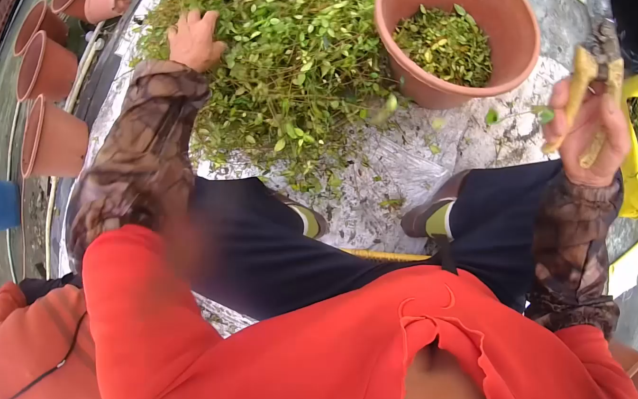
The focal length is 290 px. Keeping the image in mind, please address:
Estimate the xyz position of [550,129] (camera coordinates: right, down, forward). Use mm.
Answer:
(186, -52, 176)

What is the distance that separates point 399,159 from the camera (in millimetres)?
633

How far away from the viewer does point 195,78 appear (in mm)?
297

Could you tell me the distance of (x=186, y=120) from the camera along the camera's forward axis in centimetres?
33.8

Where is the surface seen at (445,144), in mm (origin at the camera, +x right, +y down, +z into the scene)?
(286, -123, 611)

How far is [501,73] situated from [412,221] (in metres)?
0.36

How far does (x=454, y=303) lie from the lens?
277 millimetres

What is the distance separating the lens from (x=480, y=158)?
605 millimetres

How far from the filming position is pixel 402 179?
64.5 centimetres

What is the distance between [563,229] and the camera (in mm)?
227

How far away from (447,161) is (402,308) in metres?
0.45

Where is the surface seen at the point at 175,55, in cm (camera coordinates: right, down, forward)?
(-20.5, -18.8, 33.0)

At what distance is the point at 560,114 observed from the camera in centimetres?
16.5

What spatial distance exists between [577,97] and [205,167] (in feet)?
2.54

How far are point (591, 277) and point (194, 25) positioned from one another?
0.61 meters

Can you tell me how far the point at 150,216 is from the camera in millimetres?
246
